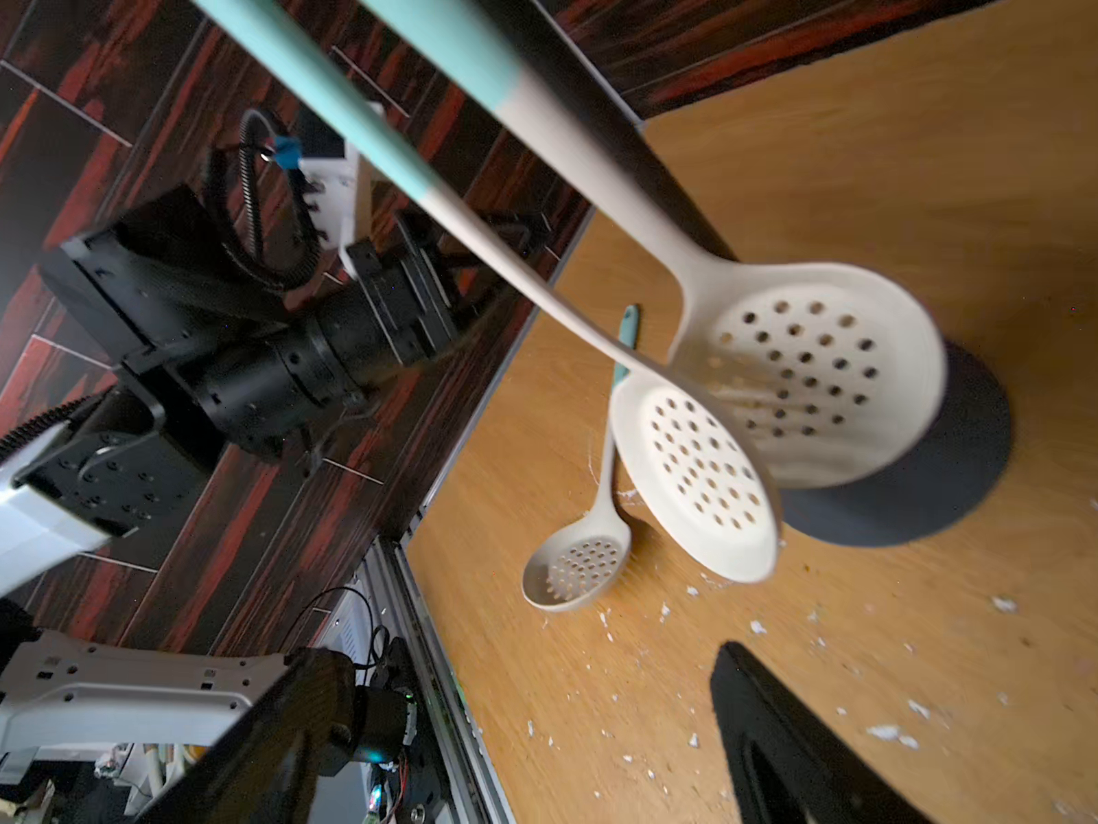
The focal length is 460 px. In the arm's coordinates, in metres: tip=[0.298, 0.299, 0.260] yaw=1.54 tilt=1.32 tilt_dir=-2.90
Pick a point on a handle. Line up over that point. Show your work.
Handle: pixel (550, 130)
Where the gripper would land: (890, 781)
Error right in the image ≈ 0.047 m, after correcting for the viewing angle (in raw pixels, the point is left of the landing spot)
Error up in the image ≈ 0.125 m
Image right, in the arm's axes = (cos(yaw), sin(yaw)) = (cos(1.54), sin(1.54)) = (0.031, 1.000)
Image up, in the arm's axes = (-sin(yaw), cos(yaw)) = (-1.000, 0.031)
Move = error right × image right + error up × image up = 0.047 × (0.031, 1.000) + 0.125 × (-1.000, 0.031) = (-0.124, 0.051) m
New position = tip + move = (0.298, 0.299) + (-0.124, 0.051) = (0.174, 0.350) m
Distance to move = √((-0.124)² + 0.051²) = 0.134 m
Lined up before moving (within 0.02 m)? 0.134 ≥ 0.02, so no
